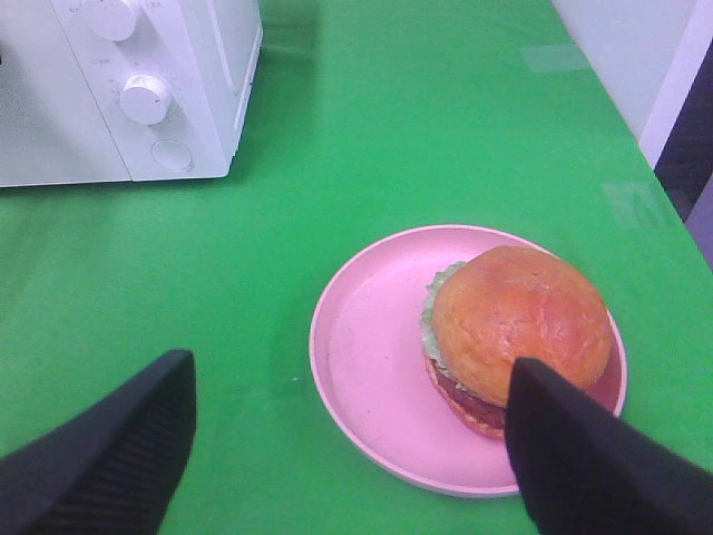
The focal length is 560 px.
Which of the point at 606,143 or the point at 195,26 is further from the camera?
the point at 606,143

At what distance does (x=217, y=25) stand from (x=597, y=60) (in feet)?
1.373

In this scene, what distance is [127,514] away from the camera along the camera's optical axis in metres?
0.085

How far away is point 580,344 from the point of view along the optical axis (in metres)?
0.309

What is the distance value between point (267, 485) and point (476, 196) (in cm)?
30.0

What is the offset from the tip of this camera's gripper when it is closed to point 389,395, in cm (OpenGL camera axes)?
(2.2, -7.0, -26.2)

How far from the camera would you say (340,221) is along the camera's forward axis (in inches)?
19.56

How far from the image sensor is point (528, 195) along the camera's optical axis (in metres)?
0.507

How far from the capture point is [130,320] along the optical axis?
44.0 centimetres

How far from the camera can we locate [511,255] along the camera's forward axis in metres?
0.341

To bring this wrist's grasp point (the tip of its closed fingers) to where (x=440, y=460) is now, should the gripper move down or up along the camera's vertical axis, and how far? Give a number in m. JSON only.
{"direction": "down", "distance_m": 0.103}

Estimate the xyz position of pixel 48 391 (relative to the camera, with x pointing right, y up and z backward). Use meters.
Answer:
(-0.221, -0.103, -0.404)

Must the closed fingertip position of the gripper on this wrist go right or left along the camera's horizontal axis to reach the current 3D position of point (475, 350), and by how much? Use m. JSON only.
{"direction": "right", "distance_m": 0.067}

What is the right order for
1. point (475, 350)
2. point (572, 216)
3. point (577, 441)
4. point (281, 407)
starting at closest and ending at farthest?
1. point (577, 441)
2. point (475, 350)
3. point (281, 407)
4. point (572, 216)

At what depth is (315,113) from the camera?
605 millimetres

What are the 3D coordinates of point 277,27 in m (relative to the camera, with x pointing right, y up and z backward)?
(-0.103, 0.288, -0.732)

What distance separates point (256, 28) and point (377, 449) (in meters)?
0.515

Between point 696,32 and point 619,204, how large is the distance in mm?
163

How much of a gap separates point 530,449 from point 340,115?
52.5 cm

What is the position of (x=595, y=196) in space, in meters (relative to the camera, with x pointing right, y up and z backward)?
(0.213, 0.046, -0.502)

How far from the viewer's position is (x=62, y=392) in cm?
40.3

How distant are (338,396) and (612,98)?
1.462 ft

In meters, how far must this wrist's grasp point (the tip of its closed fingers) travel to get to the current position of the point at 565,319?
0.221

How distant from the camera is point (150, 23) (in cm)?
41.3

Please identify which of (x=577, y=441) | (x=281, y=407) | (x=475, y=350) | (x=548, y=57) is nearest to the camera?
(x=577, y=441)

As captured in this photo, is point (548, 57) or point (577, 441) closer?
point (577, 441)
